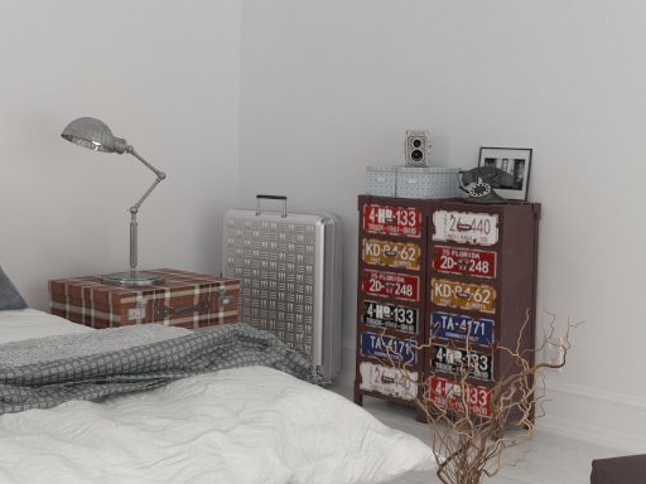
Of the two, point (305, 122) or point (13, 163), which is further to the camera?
point (305, 122)

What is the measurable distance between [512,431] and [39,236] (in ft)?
7.24

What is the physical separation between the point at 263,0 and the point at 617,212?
2.20m

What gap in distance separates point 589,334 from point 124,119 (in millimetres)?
2331

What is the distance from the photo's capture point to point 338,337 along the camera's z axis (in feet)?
17.3

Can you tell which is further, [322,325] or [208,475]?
[322,325]

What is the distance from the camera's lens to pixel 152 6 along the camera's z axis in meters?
5.29

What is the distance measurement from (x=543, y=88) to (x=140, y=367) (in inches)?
89.0

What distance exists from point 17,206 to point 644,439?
109 inches

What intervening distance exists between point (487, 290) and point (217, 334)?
1568mm

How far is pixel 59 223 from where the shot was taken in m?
5.02

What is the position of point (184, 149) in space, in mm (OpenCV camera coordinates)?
(-685, -460, 5521)

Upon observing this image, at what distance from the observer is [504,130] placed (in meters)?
4.69

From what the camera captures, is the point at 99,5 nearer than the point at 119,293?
No

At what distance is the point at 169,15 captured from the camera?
538 cm

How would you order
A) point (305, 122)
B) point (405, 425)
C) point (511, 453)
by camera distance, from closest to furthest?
point (511, 453) → point (405, 425) → point (305, 122)

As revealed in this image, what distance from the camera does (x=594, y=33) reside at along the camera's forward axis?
437 centimetres

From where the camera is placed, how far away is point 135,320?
177 inches

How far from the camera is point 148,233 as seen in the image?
5399 millimetres

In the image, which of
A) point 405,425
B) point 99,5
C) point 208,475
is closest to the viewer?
point 208,475

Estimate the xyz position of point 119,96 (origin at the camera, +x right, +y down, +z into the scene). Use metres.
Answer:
(-0.95, -0.68, 5.20)

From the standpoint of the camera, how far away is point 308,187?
5466 mm

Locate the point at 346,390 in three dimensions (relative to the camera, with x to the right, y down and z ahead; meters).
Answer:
(0.11, 0.69, 5.27)
